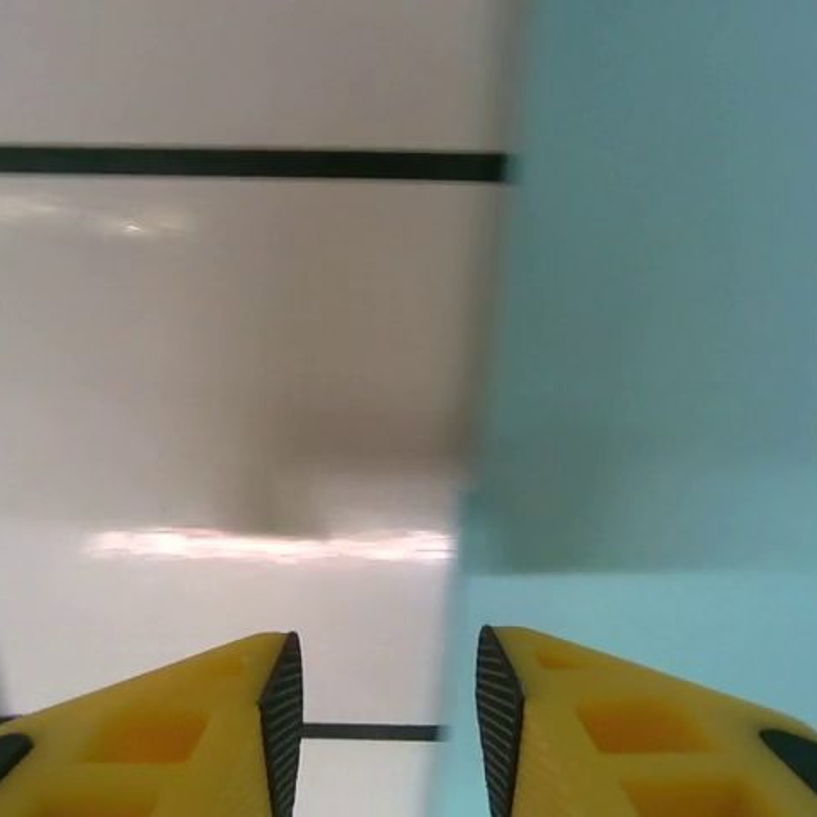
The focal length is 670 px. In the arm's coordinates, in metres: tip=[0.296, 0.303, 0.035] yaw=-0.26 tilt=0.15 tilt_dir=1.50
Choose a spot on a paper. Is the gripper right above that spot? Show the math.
Paper: pixel (717, 341)
Where the gripper would land: (392, 572)
Gap right in the picture ≈ 0.051 m
Gap up in the picture ≈ 0.039 m
Picture right, in the arm's axes = (cos(yaw), sin(yaw)) = (cos(-0.26), sin(-0.26)) = (0.966, -0.257)
Picture up, in the arm's axes = (-sin(yaw), cos(yaw)) = (0.257, 0.966)
Move = gap right × picture right + gap up × picture up = 0.051 × (0.966, -0.257) + 0.039 × (0.257, 0.966) = (0.059, 0.025) m
Target = tip + move = (0.296, 0.303) + (0.059, 0.025) = (0.355, 0.328) m
Distance to move = √(0.059² + 0.025²) = 0.064 m
Lined up (within 0.02 m)? 0.064 ≥ 0.02, so no
